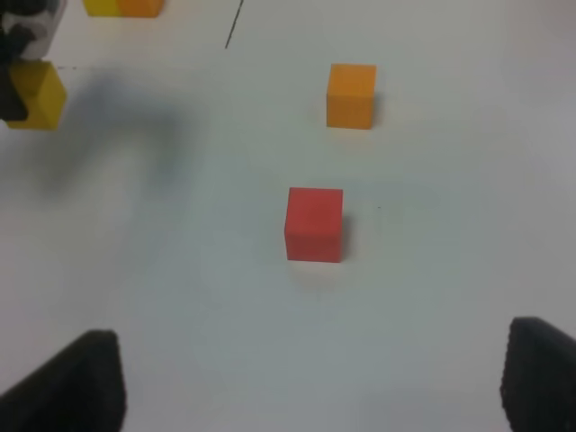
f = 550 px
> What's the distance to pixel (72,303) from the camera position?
39.5 cm
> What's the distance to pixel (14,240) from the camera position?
43.1 cm
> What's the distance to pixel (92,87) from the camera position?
54.5 cm
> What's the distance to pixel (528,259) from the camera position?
41.0 cm
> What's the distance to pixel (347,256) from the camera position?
41.5 cm
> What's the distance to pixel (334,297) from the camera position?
39.4 cm
